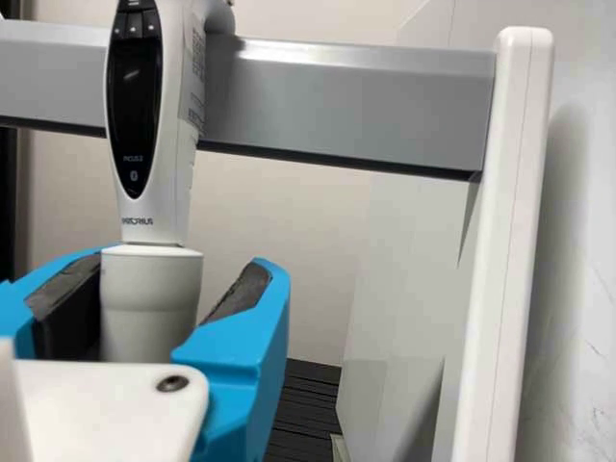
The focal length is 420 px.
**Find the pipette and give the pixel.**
152,144

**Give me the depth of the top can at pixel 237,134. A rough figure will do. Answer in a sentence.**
I don't see the top can anywhere in the frame.

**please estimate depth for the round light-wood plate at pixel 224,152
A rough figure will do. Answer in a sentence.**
I can't answer that: there isn't a round light-wood plate in the photo.

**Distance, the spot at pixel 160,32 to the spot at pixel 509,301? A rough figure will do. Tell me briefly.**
Straight line: 16cm.

